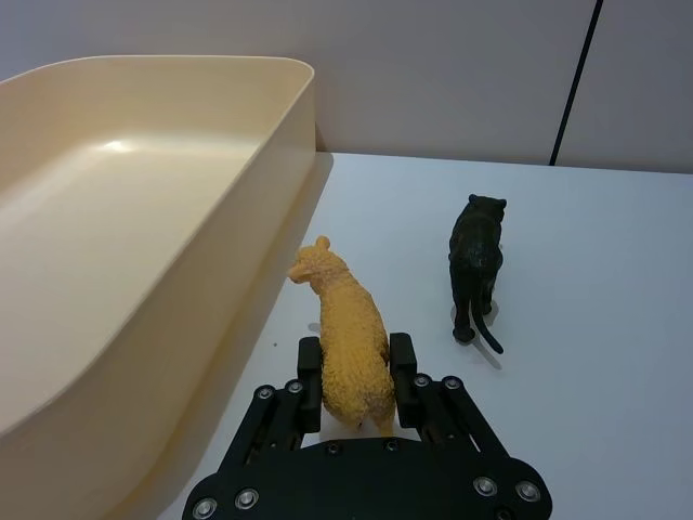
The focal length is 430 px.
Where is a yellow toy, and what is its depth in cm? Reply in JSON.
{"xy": [347, 319], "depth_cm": 17.0}
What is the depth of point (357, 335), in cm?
16.5
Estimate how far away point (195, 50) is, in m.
0.362
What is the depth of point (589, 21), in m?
0.290
